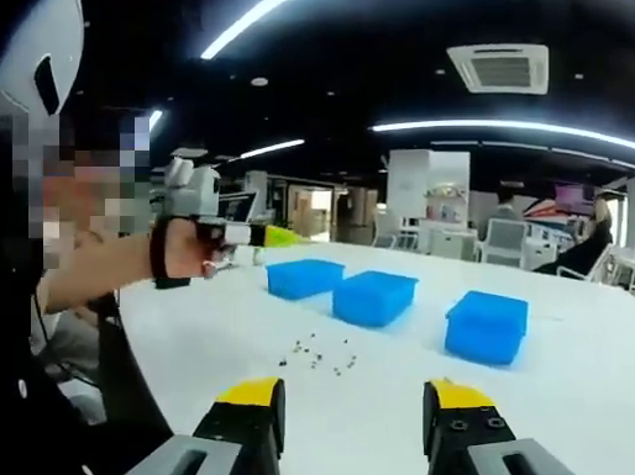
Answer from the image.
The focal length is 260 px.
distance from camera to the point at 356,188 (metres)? approximately 4.52m
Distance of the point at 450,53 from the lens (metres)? approximately 1.63m
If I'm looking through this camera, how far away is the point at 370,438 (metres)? approximately 0.17m
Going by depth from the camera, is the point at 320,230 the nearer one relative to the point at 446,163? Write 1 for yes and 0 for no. 0
